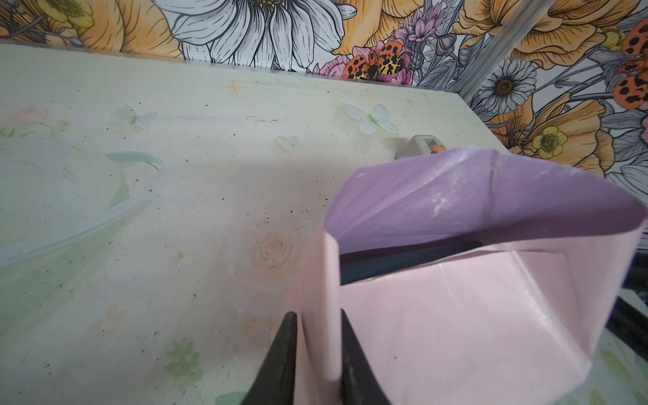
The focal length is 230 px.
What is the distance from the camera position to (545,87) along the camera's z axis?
512 mm

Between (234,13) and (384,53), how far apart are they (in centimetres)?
32.0

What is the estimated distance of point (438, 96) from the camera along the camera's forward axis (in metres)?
0.579

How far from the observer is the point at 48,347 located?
0.533 feet

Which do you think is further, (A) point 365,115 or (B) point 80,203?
(A) point 365,115

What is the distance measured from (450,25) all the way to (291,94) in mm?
403

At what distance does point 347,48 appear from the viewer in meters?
0.480

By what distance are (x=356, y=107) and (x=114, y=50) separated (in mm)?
416

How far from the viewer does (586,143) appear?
46.3 cm

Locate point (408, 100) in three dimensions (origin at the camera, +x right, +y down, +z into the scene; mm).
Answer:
(212, -202, 521)

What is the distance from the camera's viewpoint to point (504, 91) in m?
0.584

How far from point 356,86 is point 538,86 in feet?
1.407

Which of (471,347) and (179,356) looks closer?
(471,347)

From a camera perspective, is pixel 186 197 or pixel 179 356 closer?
pixel 179 356

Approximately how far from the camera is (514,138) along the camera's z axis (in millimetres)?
574

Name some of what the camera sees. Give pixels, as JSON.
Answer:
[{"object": "gift box", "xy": [403, 267]}]

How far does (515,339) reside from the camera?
0.387 ft

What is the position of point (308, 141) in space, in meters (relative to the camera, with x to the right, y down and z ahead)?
(-0.011, -0.077, 0.355)
